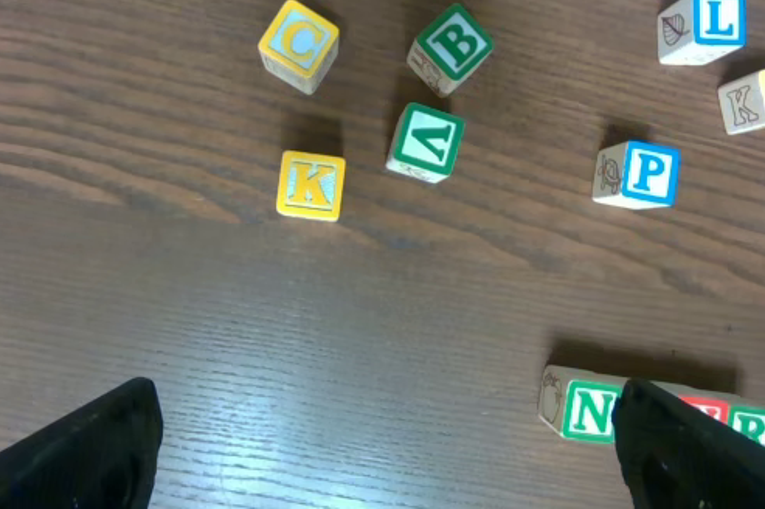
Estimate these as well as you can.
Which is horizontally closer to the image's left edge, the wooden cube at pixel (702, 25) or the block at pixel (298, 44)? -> the block
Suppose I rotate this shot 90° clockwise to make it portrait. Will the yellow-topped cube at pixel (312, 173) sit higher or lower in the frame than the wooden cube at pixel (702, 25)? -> higher
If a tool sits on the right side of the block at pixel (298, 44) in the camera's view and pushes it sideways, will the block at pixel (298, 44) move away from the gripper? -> yes
